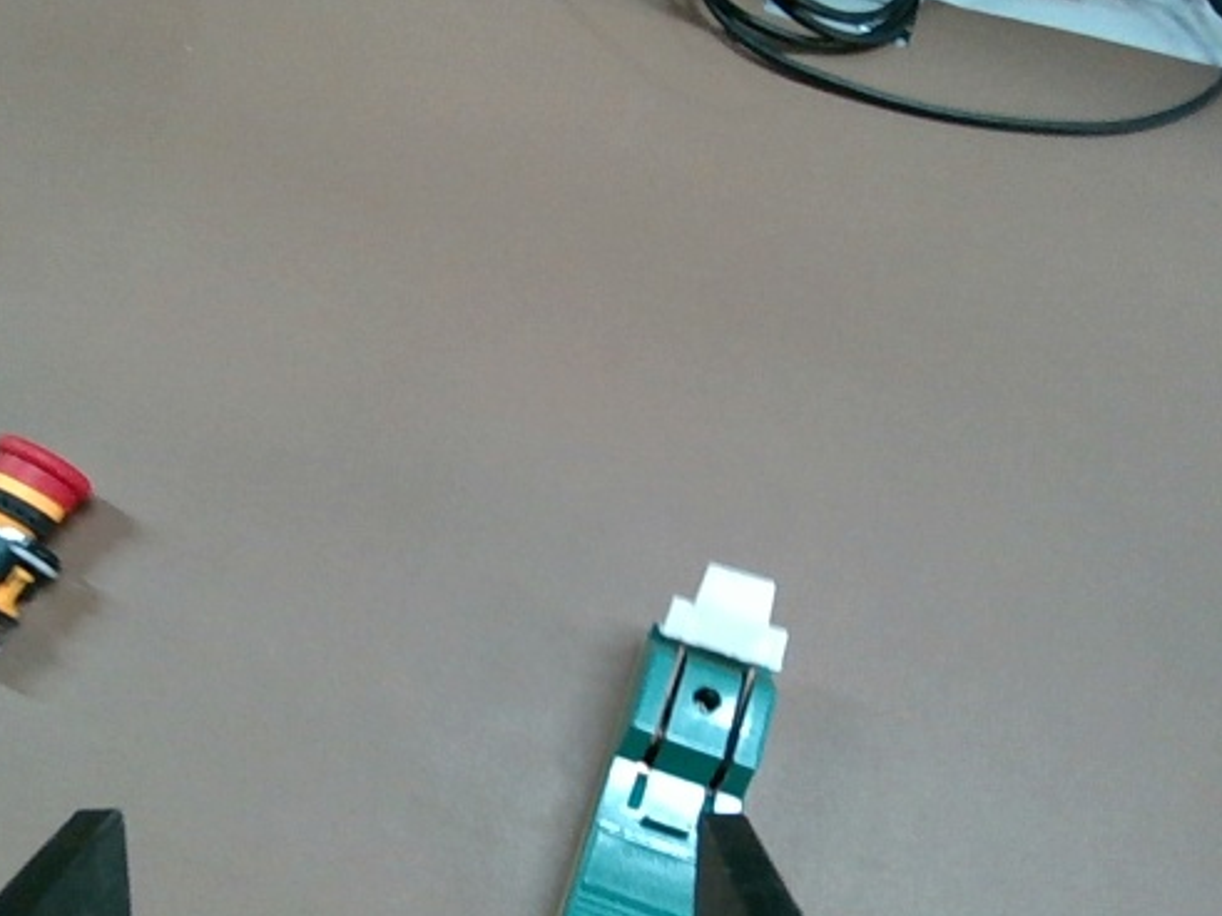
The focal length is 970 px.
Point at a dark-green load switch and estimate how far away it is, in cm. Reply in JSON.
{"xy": [693, 740], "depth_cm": 29.3}
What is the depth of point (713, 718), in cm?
29.7
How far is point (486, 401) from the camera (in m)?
0.400
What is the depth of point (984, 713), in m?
0.345
